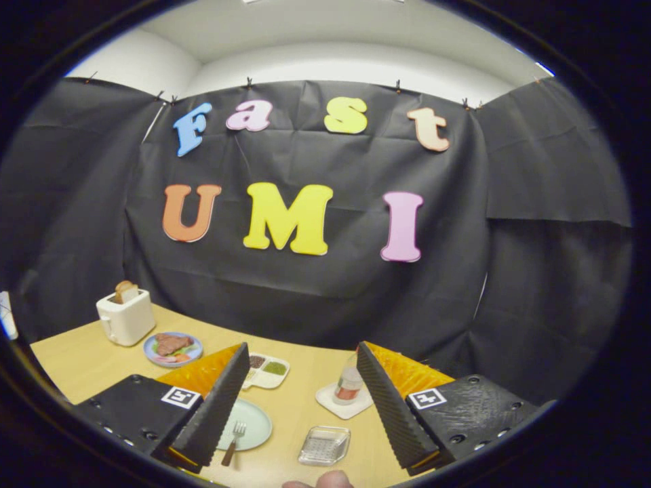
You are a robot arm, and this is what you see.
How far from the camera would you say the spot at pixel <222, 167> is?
About 81.6 cm.
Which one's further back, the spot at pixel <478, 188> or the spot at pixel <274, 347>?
The spot at pixel <478, 188>.
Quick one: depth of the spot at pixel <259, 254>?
About 82.8 cm.
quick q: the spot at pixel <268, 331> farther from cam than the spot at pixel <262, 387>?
Yep.
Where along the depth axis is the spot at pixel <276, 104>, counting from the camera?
About 80.1 cm.
